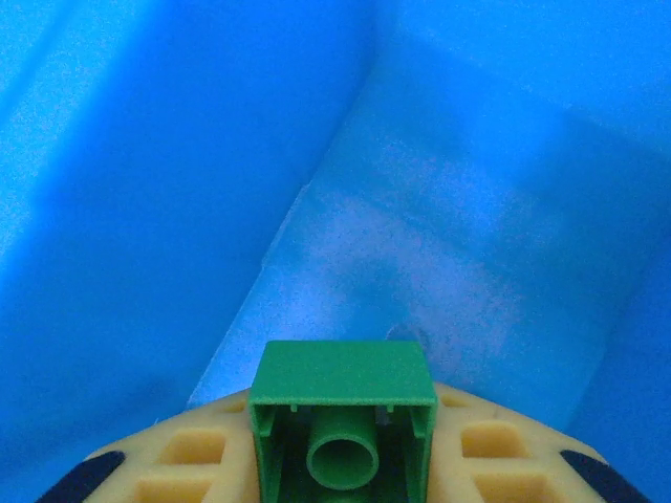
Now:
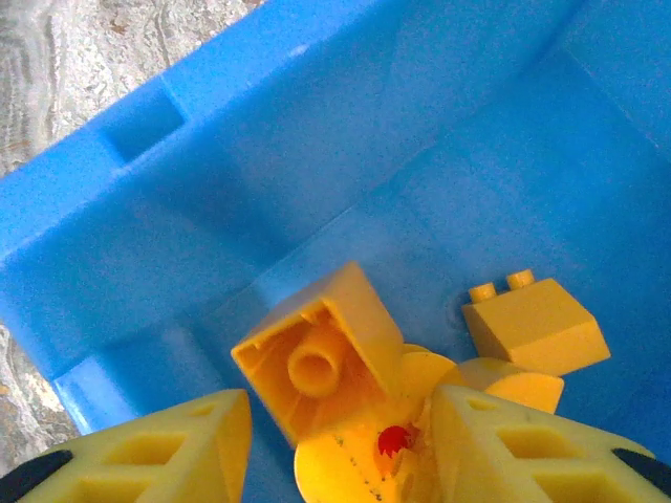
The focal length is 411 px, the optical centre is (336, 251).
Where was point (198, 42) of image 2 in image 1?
out of view
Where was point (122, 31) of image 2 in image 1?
out of view
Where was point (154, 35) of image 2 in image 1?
out of view
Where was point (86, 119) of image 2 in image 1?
out of view
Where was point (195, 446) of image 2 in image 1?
on the gripper
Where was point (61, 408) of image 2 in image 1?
out of view
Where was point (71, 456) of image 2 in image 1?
on the gripper
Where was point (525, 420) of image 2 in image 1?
on the gripper
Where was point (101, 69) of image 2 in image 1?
out of view
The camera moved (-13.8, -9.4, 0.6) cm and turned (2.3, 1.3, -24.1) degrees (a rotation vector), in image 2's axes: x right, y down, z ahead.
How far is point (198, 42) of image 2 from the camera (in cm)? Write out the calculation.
Match in image 1: out of view, so can't triangulate
Depth ≈ 18.4 cm
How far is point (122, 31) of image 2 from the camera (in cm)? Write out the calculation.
Match in image 1: out of view, so can't triangulate
Depth ≈ 18.5 cm
